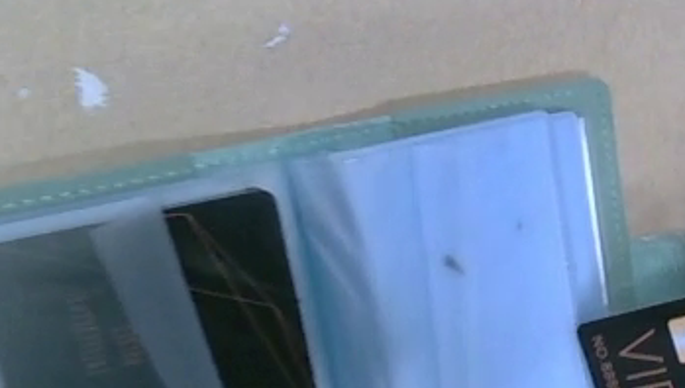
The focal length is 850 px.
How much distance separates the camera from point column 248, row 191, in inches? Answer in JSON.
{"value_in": 6.7}
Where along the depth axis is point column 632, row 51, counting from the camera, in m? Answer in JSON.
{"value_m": 0.211}
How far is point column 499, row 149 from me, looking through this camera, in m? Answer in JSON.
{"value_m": 0.187}
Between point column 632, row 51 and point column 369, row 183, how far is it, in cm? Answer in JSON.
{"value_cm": 8.3}
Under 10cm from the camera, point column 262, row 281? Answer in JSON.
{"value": false}
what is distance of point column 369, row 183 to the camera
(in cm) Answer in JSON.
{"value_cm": 17.6}
